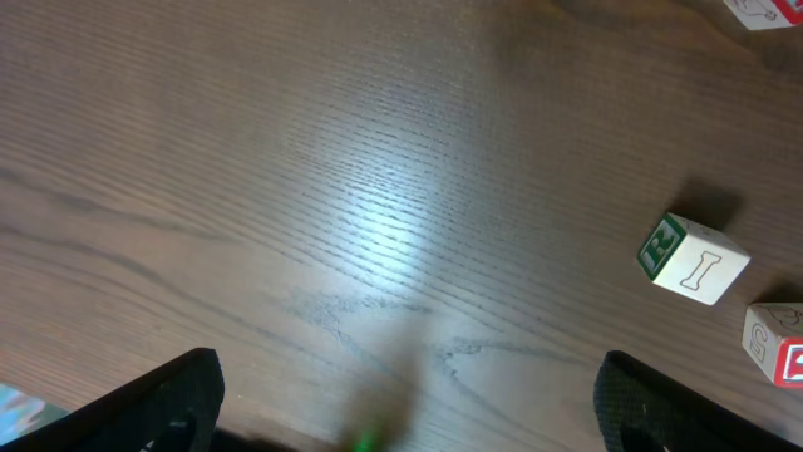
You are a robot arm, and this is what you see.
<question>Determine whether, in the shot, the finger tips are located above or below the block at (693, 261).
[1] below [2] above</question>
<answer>[1]</answer>
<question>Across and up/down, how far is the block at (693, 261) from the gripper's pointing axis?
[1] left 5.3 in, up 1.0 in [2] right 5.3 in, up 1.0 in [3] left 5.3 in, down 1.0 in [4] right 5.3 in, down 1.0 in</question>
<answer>[4]</answer>
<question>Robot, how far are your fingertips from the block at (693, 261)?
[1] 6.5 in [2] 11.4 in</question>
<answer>[1]</answer>
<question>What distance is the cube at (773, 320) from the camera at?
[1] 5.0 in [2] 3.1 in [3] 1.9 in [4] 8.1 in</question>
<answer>[4]</answer>
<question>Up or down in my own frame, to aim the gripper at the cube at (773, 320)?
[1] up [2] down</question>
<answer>[2]</answer>
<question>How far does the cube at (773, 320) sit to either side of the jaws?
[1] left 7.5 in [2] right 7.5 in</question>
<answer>[2]</answer>
